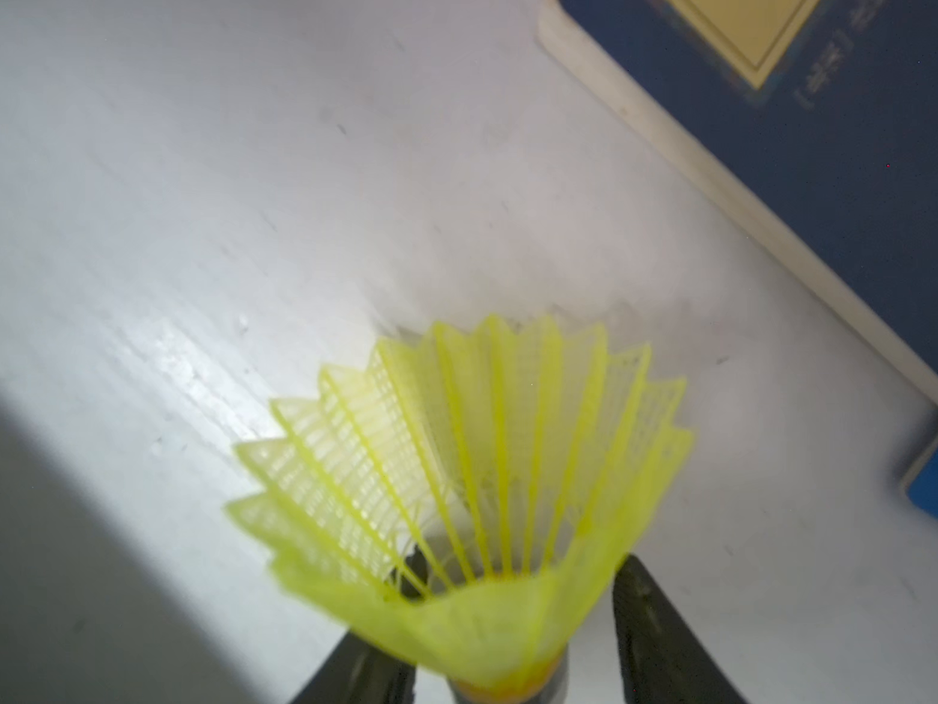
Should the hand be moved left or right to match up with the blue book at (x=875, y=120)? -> right
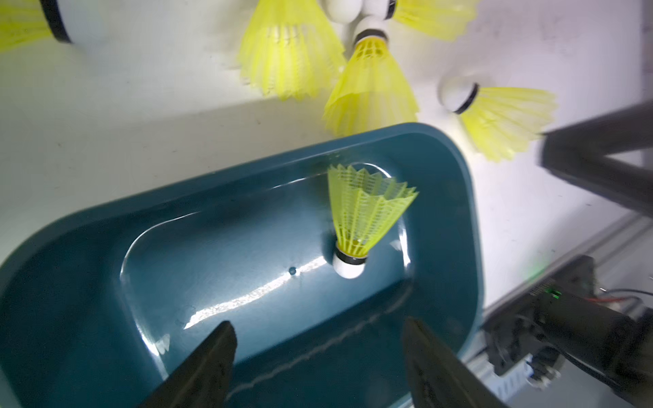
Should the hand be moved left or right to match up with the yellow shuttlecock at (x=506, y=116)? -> right
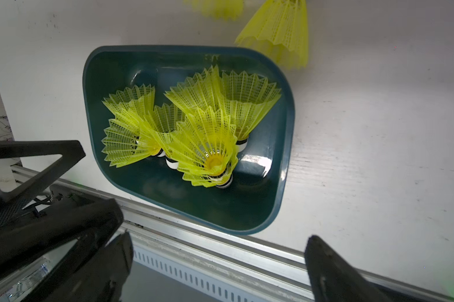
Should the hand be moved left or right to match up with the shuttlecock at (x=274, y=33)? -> right
